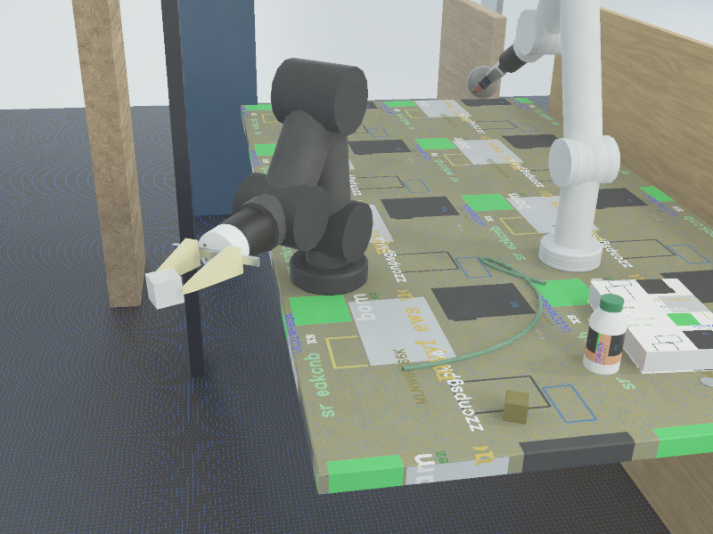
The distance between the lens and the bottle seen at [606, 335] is 1.07 meters.
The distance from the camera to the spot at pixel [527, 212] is 1.62 meters.
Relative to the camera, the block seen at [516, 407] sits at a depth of 0.99 meters.
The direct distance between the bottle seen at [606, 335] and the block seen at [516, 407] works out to 0.18 meters.
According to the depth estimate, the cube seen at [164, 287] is 0.96 meters from the camera.
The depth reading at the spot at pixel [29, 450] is 2.16 meters.
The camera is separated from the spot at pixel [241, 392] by 2.42 meters.
